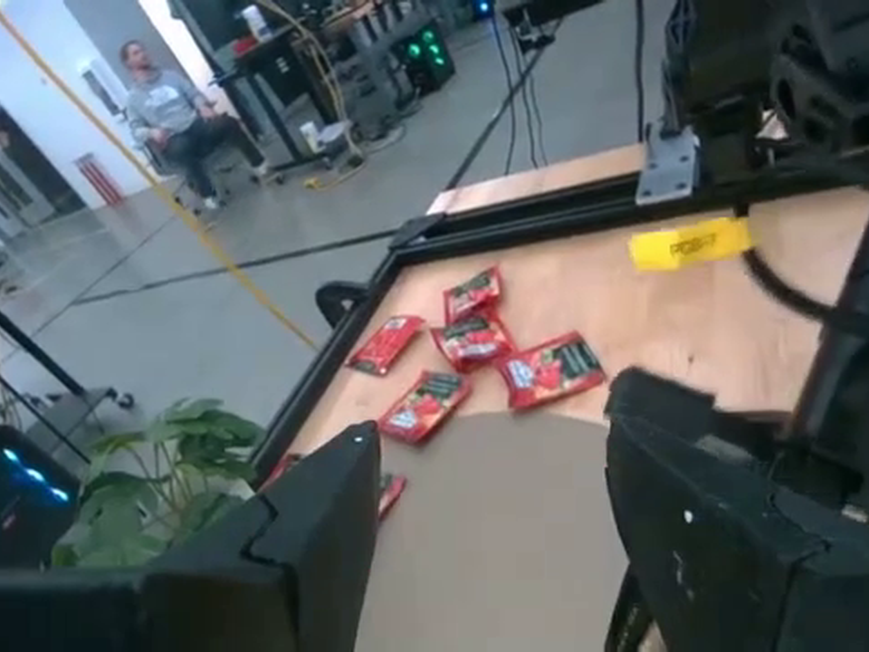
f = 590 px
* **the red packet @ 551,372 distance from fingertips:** 346 mm
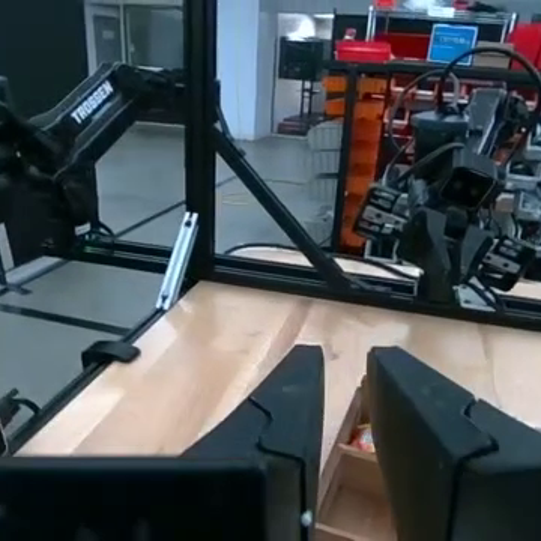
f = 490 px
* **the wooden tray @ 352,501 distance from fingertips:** 316 mm
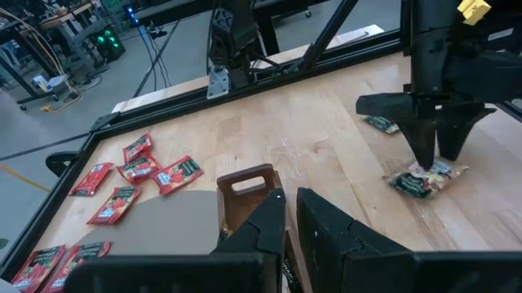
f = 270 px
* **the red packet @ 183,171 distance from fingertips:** 361 mm
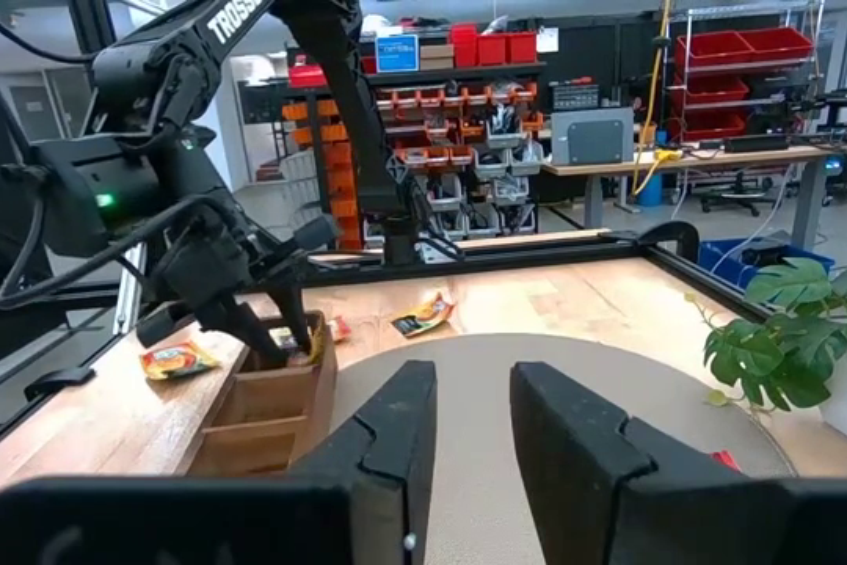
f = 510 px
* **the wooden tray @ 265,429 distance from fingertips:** 271 mm
